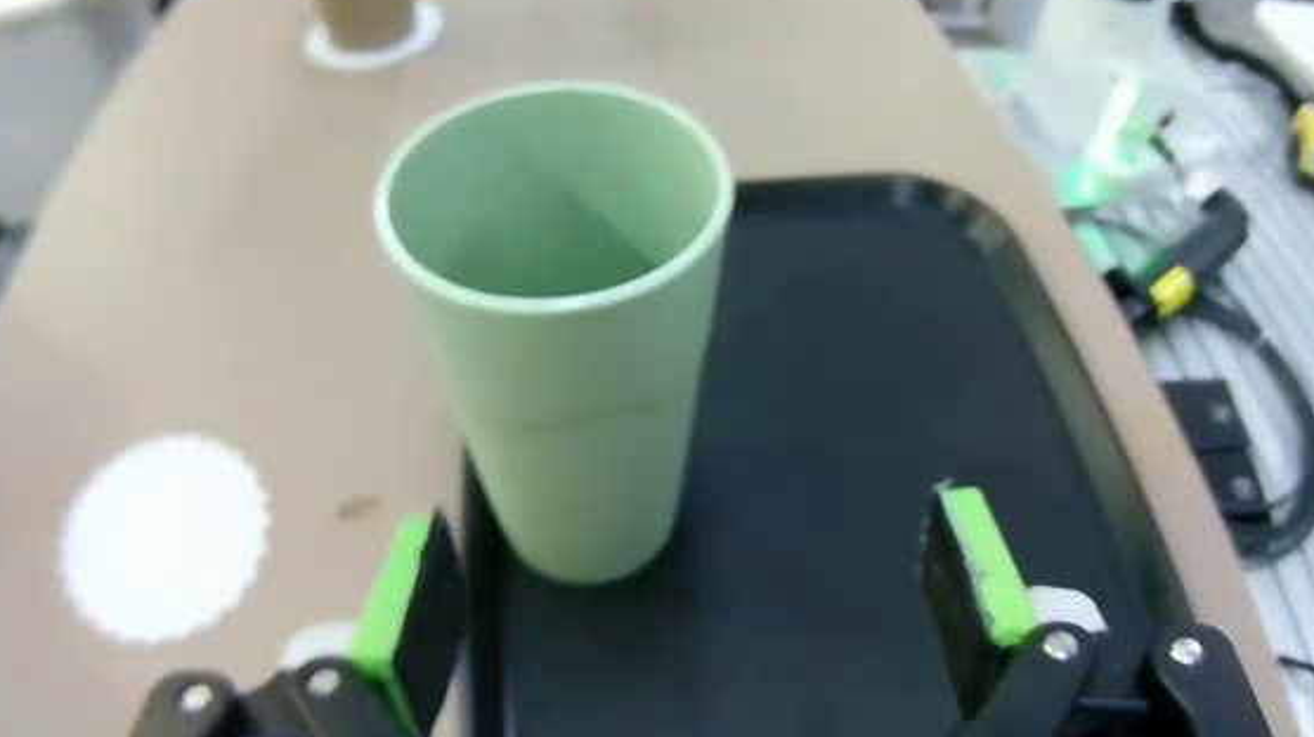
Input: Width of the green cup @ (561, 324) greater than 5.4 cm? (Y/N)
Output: Y
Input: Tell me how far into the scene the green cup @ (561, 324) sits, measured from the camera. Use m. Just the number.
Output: 0.180
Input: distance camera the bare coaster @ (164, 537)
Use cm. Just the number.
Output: 30.2
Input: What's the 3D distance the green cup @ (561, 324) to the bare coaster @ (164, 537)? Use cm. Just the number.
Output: 23.4
